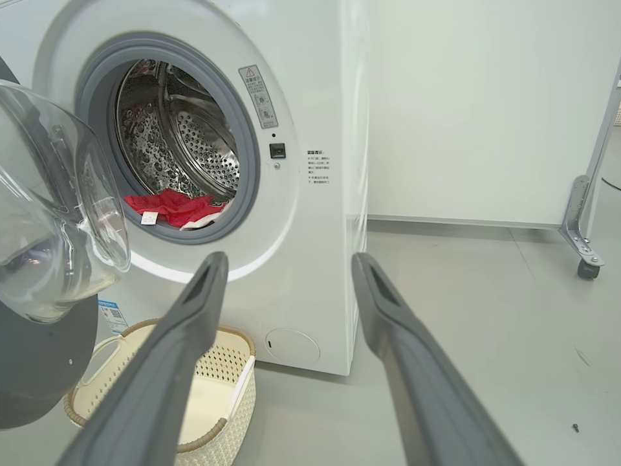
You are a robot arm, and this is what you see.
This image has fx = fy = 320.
Distance between the point at <269, 330> and the point at <458, 28> please
Give it in centimetres. Roughly is fine. -> About 77 cm.
Distance between the point at <157, 246> and the point at <448, 315> please
Give it in centimetres. Roughly is fine. -> About 61 cm.
Distance between the point at <301, 24> and the point at <114, 144> please
Give it in centimetres. Roughly is fine. -> About 40 cm.
the depth at the point at <458, 28>? Give it in centimetres. Roughly is fine. -> About 74 cm.
